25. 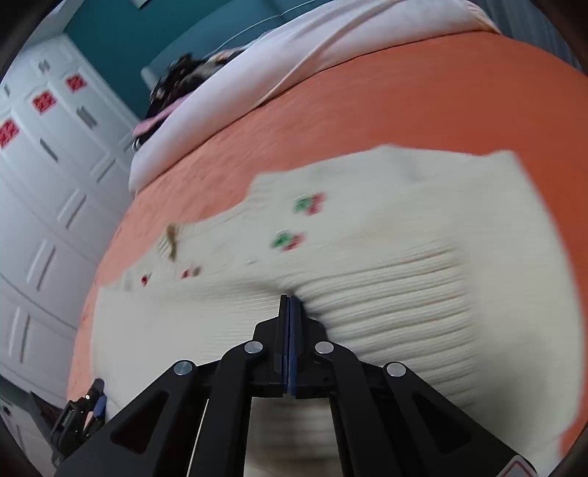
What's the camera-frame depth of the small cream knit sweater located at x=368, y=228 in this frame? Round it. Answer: 6 in
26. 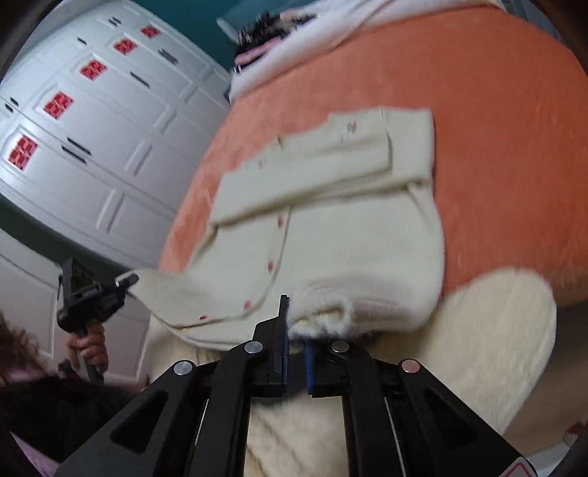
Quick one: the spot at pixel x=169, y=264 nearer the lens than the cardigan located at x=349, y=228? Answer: Nope
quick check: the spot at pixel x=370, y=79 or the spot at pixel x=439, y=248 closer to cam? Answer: The spot at pixel x=439, y=248
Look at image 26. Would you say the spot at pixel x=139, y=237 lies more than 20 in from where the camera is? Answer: Yep
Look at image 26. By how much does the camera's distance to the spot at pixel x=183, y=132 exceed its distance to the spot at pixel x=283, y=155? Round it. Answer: 39 in
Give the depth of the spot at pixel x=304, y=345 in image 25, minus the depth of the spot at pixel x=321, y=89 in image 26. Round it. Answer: -19 in
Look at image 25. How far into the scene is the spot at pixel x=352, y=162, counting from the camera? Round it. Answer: 8 in
